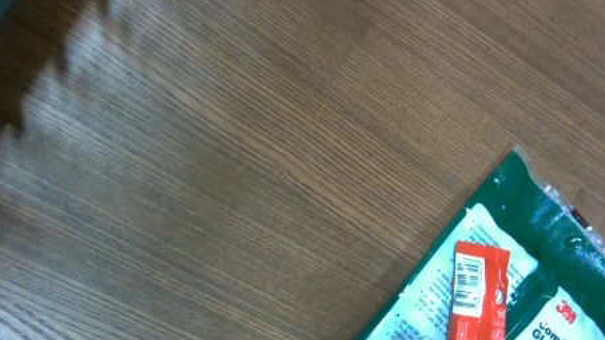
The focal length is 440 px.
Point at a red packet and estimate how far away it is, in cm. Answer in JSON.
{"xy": [478, 307], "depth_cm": 22.8}
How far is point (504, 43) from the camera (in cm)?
25.6
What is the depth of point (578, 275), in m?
0.261
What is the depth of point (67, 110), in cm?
20.8
